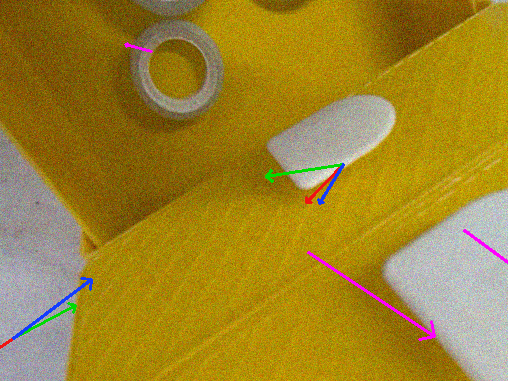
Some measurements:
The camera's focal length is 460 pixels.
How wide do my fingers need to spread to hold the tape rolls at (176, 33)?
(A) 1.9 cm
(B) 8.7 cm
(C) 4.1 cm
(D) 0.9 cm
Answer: (C)
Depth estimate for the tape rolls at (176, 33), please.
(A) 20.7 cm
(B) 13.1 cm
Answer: (A)
